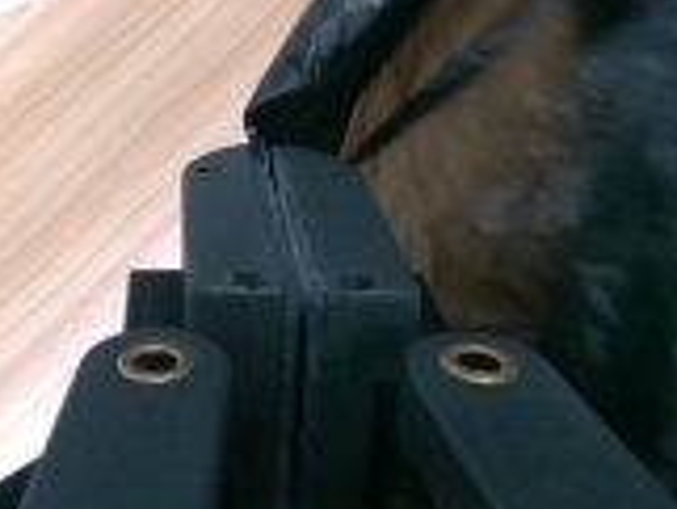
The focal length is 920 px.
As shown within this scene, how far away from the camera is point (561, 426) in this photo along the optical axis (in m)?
0.07

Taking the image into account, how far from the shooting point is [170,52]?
0.39 m

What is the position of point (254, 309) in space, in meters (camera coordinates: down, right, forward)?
(0.005, -0.008, 0.088)

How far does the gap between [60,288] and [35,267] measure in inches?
0.54

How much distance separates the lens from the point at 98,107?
14.73 inches

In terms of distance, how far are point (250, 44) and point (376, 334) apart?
323 mm

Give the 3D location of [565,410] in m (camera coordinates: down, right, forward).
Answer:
(0.012, 0.018, 0.076)

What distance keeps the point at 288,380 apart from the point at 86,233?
28.0 cm

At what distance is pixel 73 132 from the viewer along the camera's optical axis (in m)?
0.37

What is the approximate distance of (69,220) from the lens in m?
0.35

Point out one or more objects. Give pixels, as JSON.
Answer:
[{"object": "film", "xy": [666, 65]}]

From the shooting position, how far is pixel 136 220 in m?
0.36

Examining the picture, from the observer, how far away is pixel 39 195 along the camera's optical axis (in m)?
0.36

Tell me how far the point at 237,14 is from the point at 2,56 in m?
0.10

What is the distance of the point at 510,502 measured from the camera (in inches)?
2.57
